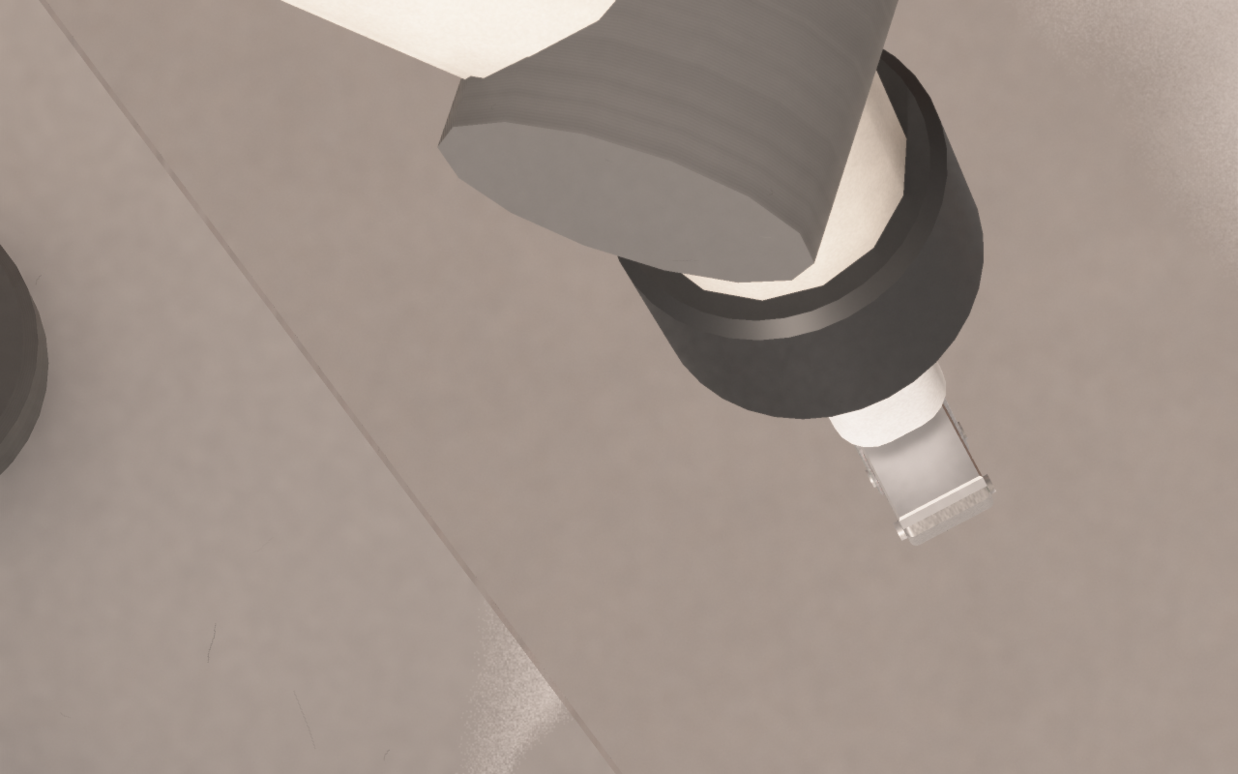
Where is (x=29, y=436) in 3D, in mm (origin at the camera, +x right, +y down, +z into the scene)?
(-184, 16, 1294)

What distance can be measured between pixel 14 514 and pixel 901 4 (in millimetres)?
894

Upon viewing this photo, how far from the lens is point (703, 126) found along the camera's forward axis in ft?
2.468

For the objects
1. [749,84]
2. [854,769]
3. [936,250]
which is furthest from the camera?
[854,769]

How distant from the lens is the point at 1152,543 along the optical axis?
202.5 centimetres

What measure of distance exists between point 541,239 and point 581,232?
1.246 metres

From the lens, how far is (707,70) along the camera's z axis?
29.67 inches

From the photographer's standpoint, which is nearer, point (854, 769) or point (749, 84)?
point (749, 84)

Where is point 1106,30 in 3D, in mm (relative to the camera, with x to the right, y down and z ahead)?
(246, -180, 2088)

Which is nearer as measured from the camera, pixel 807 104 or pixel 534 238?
pixel 807 104

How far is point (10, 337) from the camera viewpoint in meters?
1.270

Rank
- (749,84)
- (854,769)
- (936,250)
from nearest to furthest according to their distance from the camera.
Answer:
(749,84)
(936,250)
(854,769)

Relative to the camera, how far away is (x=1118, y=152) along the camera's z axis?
207.3 cm

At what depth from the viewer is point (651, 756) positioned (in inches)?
78.60

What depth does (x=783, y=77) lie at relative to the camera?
2.494ft

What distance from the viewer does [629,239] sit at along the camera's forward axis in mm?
807

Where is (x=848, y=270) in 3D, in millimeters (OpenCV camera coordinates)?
(47, -24, 842)

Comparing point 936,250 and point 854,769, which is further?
point 854,769

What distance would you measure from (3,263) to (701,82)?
56.3 cm

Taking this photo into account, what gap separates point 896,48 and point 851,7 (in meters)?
1.319

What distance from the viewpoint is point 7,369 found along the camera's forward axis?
1.268 metres

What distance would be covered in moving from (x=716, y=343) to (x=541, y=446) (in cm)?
118.1

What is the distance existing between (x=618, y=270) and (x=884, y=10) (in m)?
1.269
